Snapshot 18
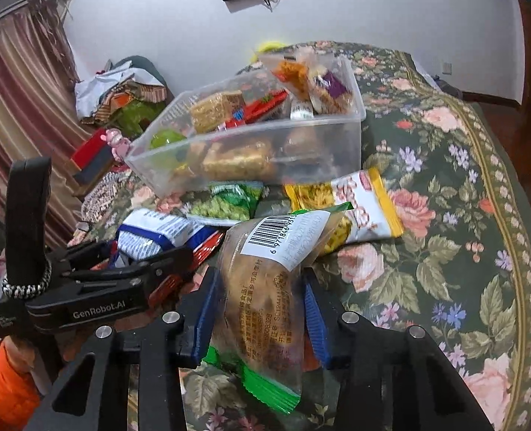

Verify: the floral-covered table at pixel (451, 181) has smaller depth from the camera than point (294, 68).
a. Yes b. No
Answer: a
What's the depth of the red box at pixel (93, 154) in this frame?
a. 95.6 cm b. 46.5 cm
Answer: a
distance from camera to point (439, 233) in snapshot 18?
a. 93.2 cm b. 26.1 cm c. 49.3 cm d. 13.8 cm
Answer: d
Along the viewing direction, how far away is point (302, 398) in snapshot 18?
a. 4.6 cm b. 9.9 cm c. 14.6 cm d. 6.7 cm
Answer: b
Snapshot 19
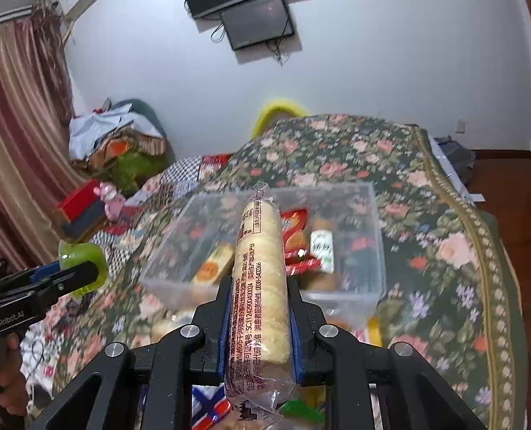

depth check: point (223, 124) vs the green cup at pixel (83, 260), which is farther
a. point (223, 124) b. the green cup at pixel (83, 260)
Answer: a
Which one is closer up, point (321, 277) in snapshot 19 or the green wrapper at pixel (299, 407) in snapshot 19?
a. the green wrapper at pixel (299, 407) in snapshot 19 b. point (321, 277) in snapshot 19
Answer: a
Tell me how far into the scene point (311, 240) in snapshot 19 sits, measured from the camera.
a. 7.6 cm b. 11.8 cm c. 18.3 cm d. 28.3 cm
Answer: d
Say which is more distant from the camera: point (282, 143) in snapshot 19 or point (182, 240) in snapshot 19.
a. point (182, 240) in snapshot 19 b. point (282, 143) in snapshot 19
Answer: b
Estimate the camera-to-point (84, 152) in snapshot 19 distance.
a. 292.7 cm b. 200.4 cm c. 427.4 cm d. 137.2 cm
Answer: d
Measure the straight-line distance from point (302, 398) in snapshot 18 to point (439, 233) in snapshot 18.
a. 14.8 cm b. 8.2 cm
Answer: a
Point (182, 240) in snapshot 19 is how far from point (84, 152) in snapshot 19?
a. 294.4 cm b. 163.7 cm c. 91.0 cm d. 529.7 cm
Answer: b
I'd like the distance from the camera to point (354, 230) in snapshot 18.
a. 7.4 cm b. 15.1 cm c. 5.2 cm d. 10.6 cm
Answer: b
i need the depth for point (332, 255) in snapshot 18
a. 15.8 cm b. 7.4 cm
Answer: a
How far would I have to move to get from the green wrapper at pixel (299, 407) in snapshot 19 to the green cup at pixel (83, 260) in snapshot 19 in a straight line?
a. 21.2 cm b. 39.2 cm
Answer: a
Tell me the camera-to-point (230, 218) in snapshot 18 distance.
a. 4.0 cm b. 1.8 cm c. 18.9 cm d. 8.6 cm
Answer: c
